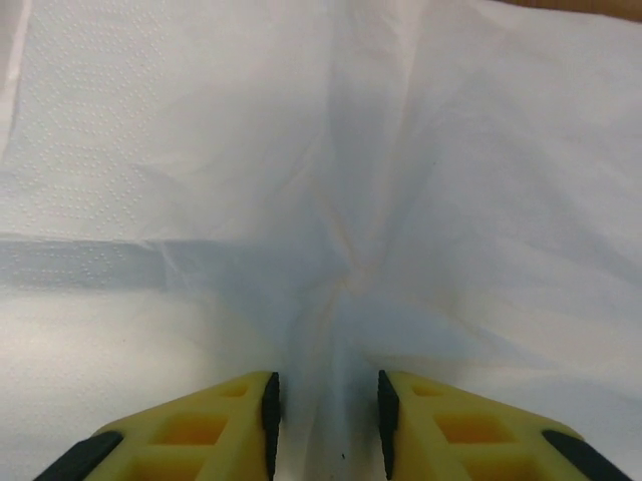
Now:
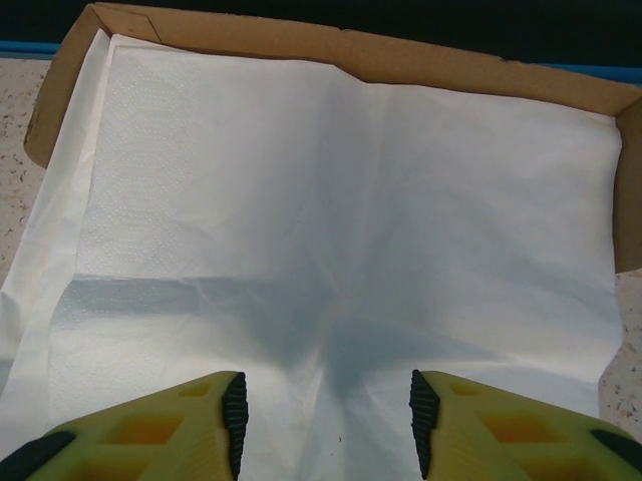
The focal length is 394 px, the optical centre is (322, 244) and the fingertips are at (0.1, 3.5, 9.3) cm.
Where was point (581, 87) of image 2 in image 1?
out of view
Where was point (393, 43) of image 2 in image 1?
out of view
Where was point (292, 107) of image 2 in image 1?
[296, 14]
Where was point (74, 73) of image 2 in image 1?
out of view
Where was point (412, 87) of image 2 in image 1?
out of view
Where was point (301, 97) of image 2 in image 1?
[308, 1]
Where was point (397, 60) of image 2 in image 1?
out of view
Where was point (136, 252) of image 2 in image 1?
[80, 204]
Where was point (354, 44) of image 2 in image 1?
out of view
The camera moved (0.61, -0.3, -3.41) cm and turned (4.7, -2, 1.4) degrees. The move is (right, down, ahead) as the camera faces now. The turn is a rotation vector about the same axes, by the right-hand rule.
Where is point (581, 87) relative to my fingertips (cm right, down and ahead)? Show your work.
Same point in image 1: out of view, so can't triangulate
Depth ≈ 14.1 cm
Right of the camera ≈ 9.4 cm
Down from the camera ≈ -5.7 cm
Offset = (right, down, depth) − fingertips = (9.4, -5.7, 14.1) − (0.1, 3.5, 9.3) = (9.3, -9.2, 4.8) cm
If I closed now, would that point be between the fingertips? no
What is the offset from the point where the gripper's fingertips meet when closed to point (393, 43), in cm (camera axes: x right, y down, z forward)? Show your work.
Same point in image 1: out of view, so can't triangulate
Depth ≈ 14.4 cm
Right of the camera = (x − centre x) × depth / focal length = (393 − 322) × 14.4 / 394 = 2.6 cm
Down from the camera = (y − centre y) × depth / focal length = (43 − 244) × 14.4 / 394 = -7.3 cm
Offset = (right, down, depth) − fingertips = (2.6, -7.3, 14.4) − (0.1, 3.5, 9.3) = (2.5, -10.8, 5.1) cm
If I closed now, would that point be between the fingertips? no
